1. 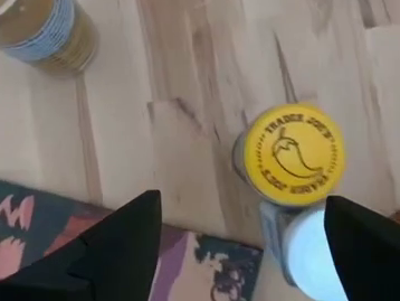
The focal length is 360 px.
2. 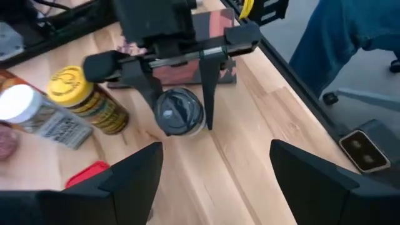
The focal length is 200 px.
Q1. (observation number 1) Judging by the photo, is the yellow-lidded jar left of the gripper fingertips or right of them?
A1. Right

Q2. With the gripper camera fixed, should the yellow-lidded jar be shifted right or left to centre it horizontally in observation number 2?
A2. Right

